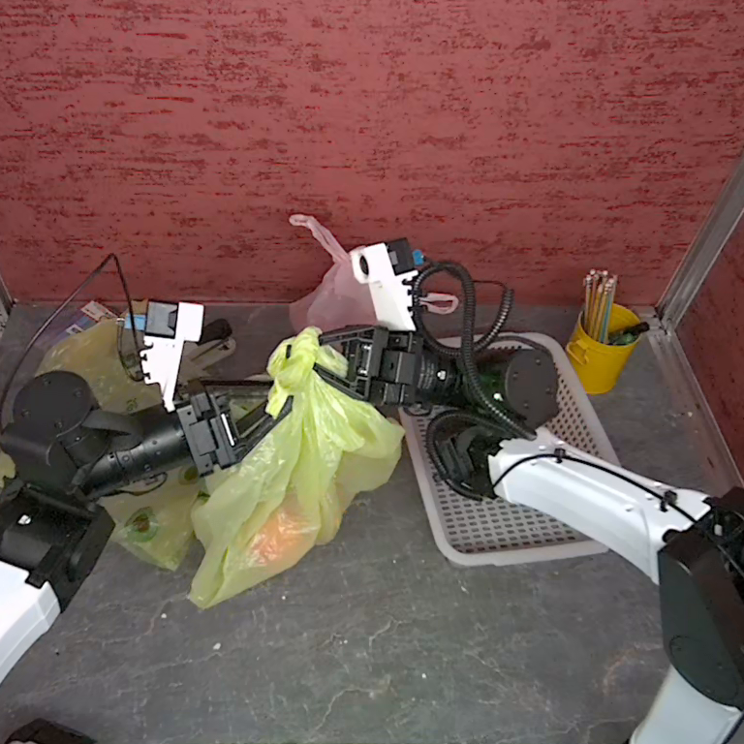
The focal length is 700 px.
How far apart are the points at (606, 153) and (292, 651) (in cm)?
82.3
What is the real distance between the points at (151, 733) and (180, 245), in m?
0.723
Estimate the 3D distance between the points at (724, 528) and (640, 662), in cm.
42.7
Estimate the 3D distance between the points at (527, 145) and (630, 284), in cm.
36.8
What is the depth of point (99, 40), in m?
0.901
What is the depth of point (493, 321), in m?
0.586
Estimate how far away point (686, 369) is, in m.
1.220
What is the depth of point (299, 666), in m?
0.851
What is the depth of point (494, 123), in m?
0.985
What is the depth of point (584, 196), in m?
1.082
